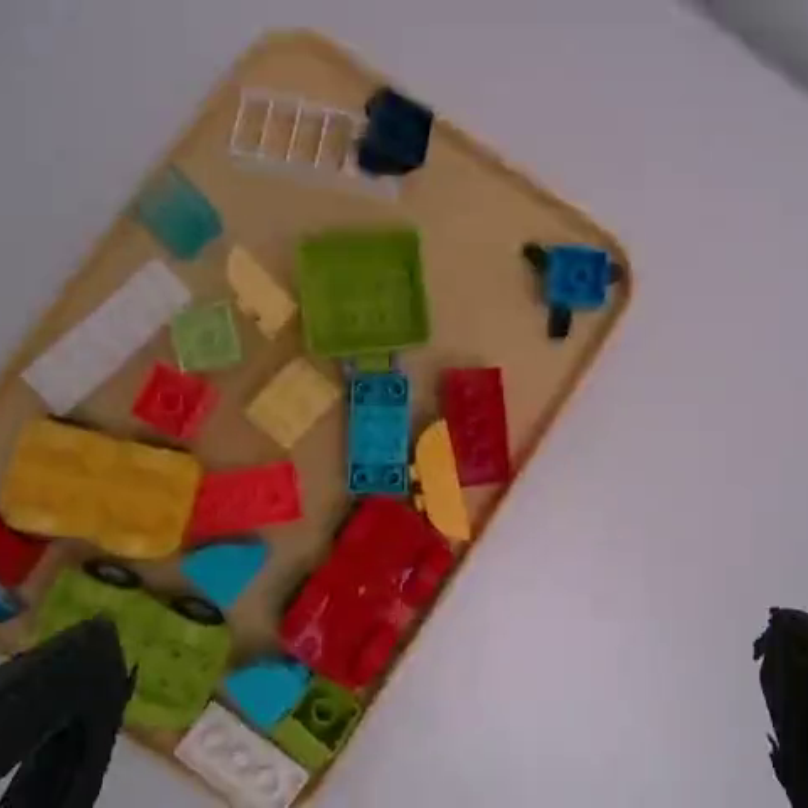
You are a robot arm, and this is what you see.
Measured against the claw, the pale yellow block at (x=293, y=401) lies left.
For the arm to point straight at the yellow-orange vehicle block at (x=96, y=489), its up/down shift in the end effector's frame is 11.2 cm down.
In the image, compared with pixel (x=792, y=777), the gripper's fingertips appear higher.
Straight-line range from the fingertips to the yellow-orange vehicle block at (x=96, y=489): 30.0 cm.
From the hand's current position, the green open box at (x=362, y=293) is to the left.
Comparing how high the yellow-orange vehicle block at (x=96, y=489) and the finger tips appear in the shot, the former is higher.
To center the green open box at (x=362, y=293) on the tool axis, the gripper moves 4.4 cm left and 2.6 cm down.
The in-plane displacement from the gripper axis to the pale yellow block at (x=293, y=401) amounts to 8.2 cm left and 8.0 cm down.
